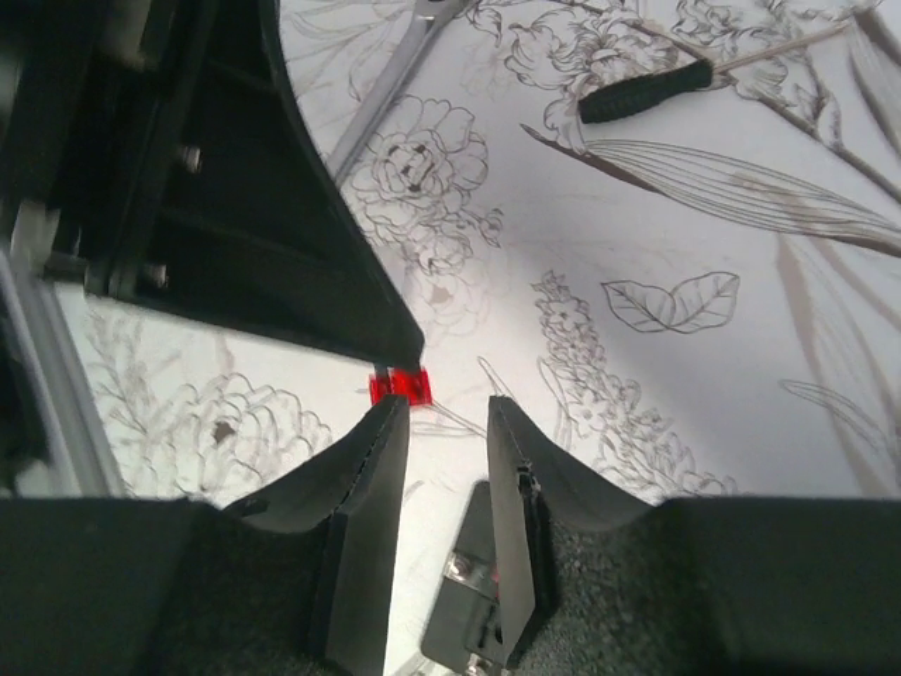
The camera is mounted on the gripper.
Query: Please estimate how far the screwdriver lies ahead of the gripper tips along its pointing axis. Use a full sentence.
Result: Only counting the approach direction, the screwdriver is forward of the fingertip plane by 22.7 centimetres.
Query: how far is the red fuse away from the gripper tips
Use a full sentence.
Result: From the fingertips, the distance to the red fuse comes to 2.6 centimetres.
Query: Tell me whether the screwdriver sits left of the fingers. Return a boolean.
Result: False
